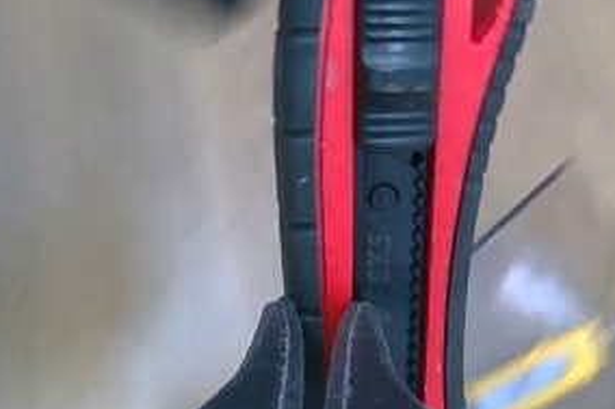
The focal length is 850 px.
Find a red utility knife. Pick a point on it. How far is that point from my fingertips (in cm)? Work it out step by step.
Where the fingertips would meet: at (328, 324), depth ≈ 14.9 cm
Red utility knife: at (408, 1), depth ≈ 12.6 cm
Ahead = object depth − fingertip depth = 12.6 − 14.9 = -2.3 cm
Right of the fingertips ≈ 1.3 cm
Down from the fingertips ≈ -5.1 cm
Total distance = √(ahead² + right² + down²) = √((-2.3)² + 1.3² + (-5.1)²) = 5.7 cm
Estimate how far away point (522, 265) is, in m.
0.41
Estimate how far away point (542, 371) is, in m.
0.38
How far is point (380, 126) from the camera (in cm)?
13.1
